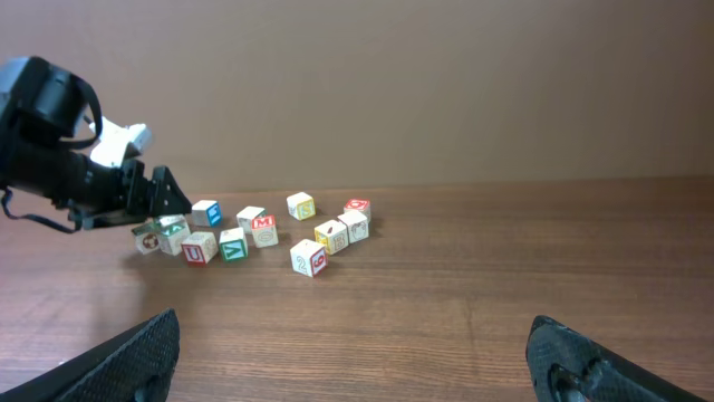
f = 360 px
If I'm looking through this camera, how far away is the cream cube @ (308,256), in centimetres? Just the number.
41.1

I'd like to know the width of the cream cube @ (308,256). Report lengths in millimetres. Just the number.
46

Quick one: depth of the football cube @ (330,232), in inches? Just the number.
17.7

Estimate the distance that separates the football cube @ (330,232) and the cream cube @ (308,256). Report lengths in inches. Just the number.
2.0

